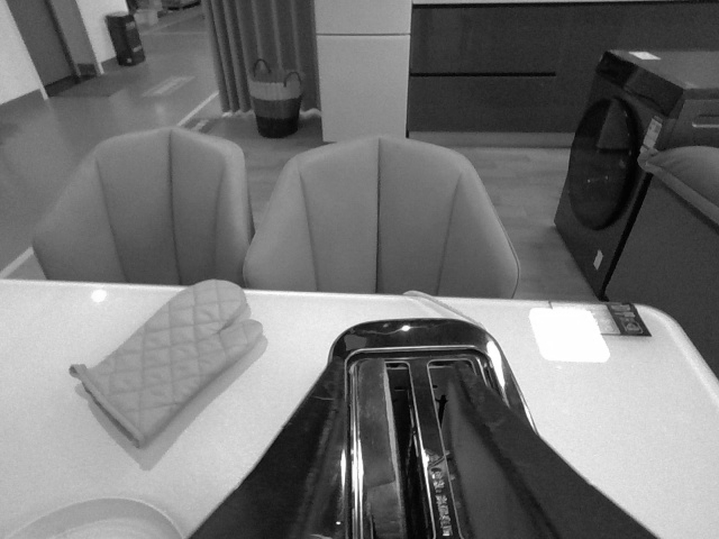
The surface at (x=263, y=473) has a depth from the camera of 0.066 m.
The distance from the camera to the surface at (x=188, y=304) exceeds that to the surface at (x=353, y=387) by 0.325 m.
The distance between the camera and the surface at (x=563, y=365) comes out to 0.622 m.
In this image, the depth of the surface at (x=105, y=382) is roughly 0.552 m.
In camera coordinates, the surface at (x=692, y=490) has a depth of 0.483 m.
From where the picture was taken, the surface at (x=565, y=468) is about 0.068 m away.
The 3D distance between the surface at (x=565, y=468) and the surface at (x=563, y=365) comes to 0.617 m.
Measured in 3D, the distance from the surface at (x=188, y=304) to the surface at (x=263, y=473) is 0.661 m.
